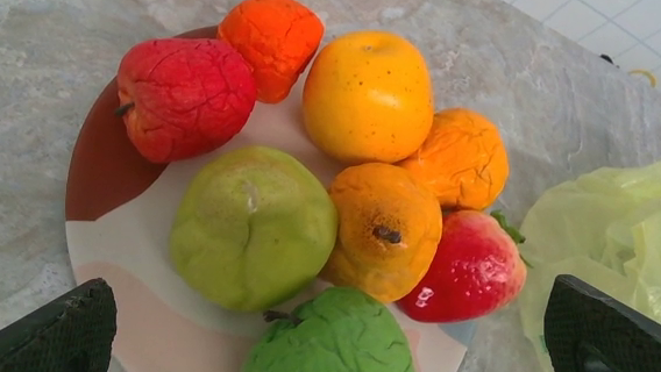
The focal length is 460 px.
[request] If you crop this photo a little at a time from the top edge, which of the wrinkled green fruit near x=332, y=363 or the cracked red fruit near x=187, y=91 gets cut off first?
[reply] the cracked red fruit
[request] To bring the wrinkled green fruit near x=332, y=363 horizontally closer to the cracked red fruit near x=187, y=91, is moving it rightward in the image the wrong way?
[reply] yes
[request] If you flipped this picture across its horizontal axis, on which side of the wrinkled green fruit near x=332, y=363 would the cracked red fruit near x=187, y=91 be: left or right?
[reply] left
